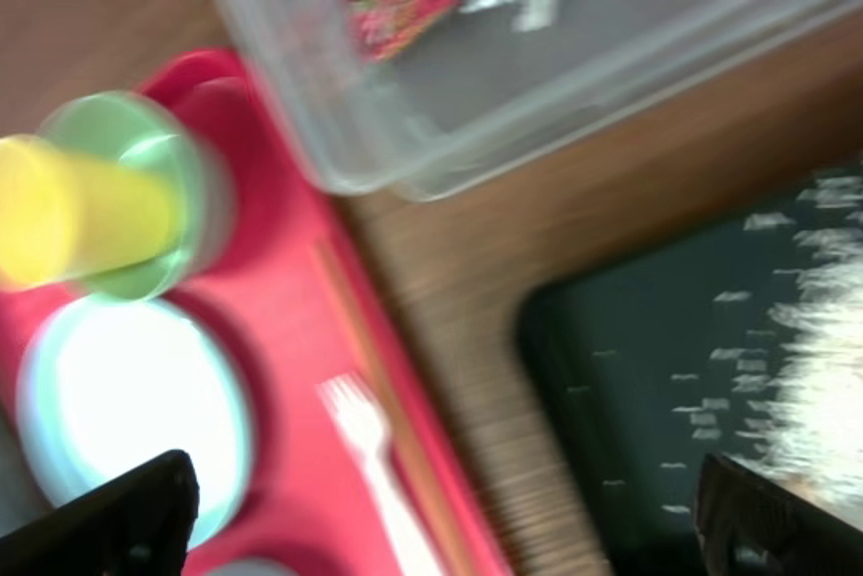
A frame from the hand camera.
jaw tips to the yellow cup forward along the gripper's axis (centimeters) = 17.2
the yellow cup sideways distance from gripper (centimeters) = 19.0 to the left
